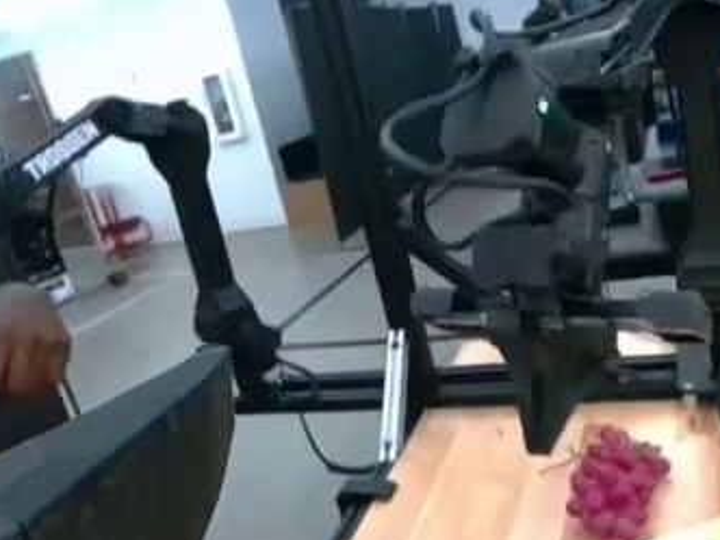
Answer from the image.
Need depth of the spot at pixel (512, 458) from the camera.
71.0 centimeters
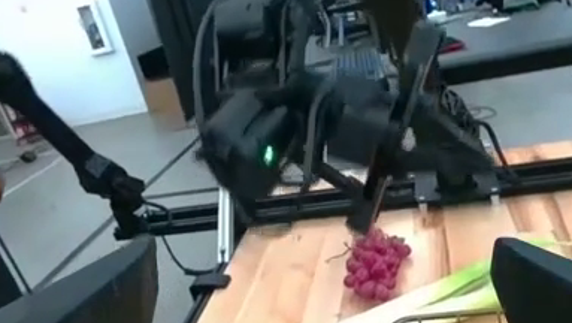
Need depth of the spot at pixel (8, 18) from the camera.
516.9 centimeters
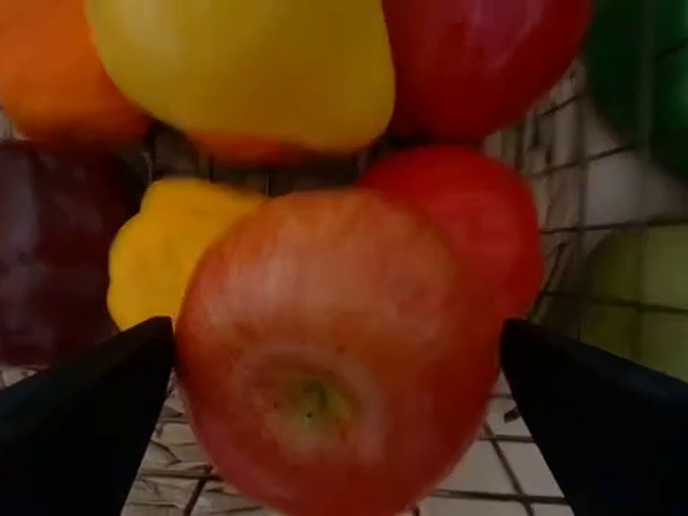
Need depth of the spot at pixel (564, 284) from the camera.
20.8 centimeters
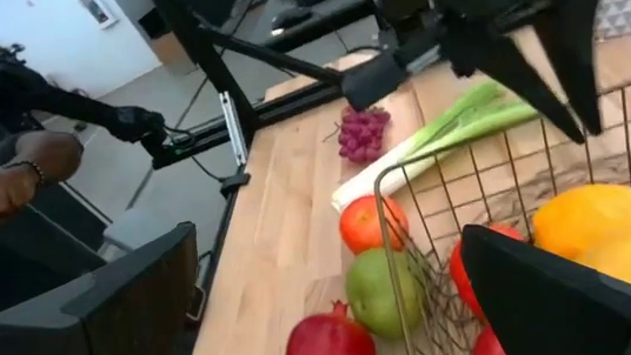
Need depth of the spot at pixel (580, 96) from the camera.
19.9 centimeters
